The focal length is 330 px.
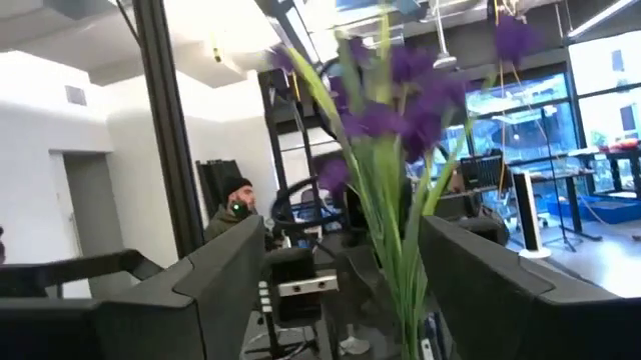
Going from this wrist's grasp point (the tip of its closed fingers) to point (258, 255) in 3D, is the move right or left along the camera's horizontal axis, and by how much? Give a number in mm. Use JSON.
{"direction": "left", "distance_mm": 28}

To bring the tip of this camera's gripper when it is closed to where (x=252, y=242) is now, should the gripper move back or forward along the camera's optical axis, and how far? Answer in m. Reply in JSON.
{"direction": "back", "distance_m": 0.020}

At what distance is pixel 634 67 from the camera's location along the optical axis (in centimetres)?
385.9

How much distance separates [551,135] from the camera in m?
4.049

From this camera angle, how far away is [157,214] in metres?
4.147

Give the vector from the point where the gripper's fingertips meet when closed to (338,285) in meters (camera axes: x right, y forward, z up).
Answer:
(0.004, 0.133, -0.062)

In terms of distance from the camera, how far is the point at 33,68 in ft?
11.368

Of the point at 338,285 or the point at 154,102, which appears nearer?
the point at 338,285

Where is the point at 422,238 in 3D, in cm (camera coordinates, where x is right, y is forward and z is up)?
(3.4, 10.5, -2.0)

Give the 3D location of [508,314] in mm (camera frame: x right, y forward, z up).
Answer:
(39, 66, -28)

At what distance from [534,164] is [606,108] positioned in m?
1.043

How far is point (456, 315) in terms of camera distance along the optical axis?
0.085 meters

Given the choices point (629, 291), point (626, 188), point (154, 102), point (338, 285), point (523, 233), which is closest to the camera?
point (338, 285)

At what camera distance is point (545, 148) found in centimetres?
405.5

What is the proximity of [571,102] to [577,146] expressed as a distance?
551 mm

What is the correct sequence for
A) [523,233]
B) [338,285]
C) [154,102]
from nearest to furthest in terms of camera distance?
[338,285]
[154,102]
[523,233]

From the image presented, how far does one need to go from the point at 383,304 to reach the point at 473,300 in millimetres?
131

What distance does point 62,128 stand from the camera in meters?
3.678

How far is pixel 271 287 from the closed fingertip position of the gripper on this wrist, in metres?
0.162

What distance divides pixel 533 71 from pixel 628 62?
1016mm

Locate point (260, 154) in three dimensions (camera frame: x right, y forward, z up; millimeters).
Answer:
(-750, 4257, 294)

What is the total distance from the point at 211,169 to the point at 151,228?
3.510 feet

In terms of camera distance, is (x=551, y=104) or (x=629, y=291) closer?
(x=629, y=291)

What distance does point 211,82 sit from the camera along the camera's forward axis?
15.236ft

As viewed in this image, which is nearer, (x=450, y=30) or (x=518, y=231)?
(x=518, y=231)

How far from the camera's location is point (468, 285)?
0.262 feet

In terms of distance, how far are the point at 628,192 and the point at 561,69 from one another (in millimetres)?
1679
